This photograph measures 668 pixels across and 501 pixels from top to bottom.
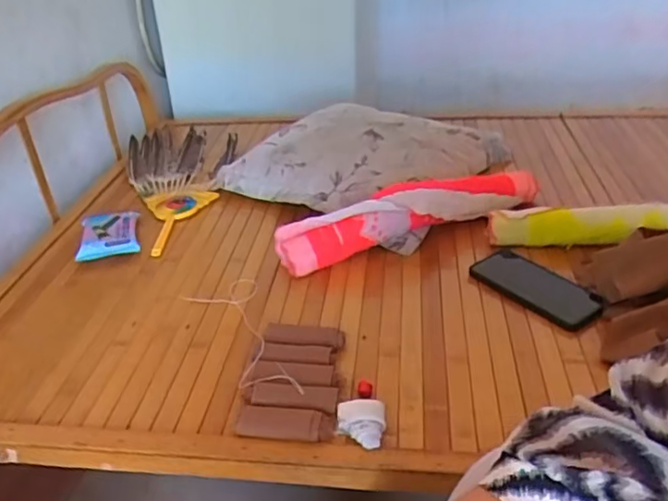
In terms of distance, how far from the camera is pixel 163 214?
99.9 cm

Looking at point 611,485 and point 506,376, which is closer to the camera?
point 611,485

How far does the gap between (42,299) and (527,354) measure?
0.647m

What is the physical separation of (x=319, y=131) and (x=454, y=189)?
26.3 cm

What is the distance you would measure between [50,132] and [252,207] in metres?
0.442

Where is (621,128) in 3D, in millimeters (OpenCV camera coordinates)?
(606, -259, 1280)

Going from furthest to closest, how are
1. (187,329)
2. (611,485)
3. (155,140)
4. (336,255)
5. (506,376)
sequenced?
(155,140) > (336,255) > (187,329) > (506,376) > (611,485)

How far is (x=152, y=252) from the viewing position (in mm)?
906

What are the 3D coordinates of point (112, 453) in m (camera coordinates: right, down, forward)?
(-0.227, 0.207, 0.598)

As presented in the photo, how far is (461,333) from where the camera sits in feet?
2.457

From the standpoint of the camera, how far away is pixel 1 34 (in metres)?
1.004

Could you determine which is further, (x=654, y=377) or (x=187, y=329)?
(x=187, y=329)

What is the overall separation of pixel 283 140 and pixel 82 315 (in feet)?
1.523

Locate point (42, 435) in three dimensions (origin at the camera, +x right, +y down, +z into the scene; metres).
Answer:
(-0.306, 0.195, 0.611)

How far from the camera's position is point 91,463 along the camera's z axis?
603 millimetres

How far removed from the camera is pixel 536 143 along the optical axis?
1.197m

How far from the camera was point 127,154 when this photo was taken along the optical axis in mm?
1180

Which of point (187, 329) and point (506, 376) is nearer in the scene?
point (506, 376)

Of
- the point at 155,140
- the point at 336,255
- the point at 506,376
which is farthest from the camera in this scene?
the point at 155,140

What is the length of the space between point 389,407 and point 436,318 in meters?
0.178

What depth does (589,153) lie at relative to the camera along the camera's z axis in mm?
1237

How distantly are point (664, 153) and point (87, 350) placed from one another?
118.0 cm

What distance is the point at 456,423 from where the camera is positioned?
2.022 feet
